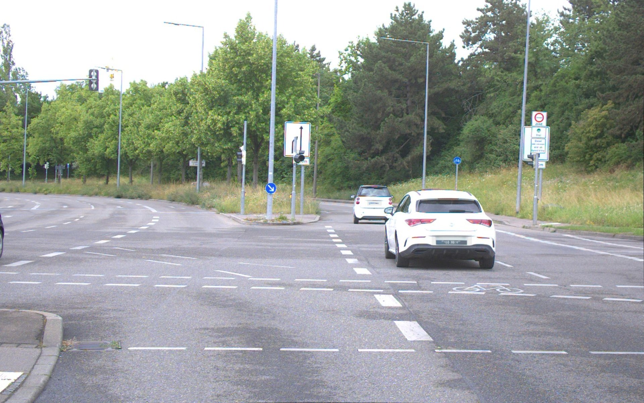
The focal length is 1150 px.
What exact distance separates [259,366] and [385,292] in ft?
22.2

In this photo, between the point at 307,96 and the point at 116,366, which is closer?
the point at 116,366

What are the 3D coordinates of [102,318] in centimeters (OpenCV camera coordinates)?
(-232, 128, 1228)

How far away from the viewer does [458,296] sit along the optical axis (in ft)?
51.3

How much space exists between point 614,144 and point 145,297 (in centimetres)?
6002

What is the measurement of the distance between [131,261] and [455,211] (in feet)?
20.8

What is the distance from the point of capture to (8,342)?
403 inches

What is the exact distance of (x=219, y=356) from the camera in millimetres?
9943

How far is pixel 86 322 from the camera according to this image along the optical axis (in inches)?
475

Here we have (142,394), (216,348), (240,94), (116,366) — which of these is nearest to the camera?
(142,394)

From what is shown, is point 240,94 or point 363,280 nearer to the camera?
point 363,280

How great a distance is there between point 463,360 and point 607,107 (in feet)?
214

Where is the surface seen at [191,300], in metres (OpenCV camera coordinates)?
(-1.61, 1.27, 14.38)

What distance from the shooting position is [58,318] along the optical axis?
1135 cm

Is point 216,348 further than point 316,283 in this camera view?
No

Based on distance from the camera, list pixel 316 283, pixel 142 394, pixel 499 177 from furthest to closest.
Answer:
pixel 499 177, pixel 316 283, pixel 142 394

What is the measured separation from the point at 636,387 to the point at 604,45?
71.1 meters

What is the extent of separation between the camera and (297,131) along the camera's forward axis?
53.3m

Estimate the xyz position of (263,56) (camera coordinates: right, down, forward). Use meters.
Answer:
(-3.04, -7.50, 61.70)

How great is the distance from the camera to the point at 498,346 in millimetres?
10782

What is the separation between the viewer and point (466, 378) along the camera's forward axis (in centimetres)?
897

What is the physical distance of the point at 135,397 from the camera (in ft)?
26.4

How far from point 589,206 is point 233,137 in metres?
21.5
